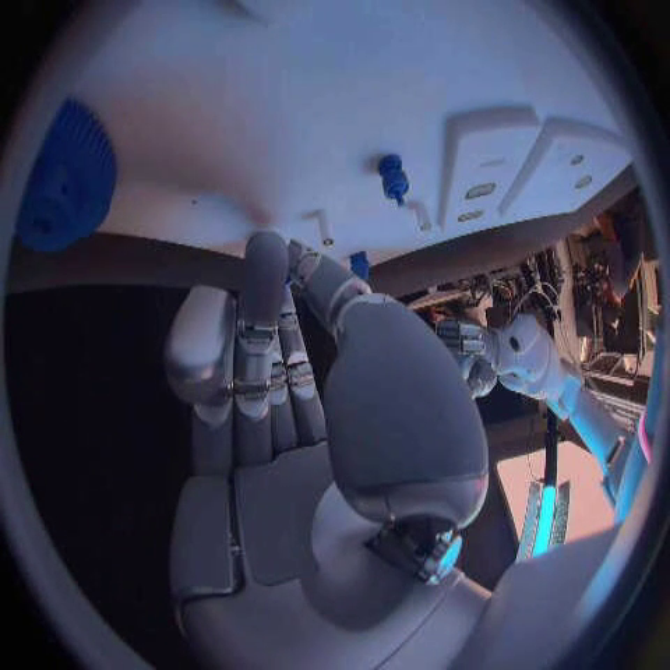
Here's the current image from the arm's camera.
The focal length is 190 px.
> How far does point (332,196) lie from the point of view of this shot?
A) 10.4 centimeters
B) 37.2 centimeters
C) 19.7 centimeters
A
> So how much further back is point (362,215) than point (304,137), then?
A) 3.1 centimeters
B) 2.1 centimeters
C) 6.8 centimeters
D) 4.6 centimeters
C
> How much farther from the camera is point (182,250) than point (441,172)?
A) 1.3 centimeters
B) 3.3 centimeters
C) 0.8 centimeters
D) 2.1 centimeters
B
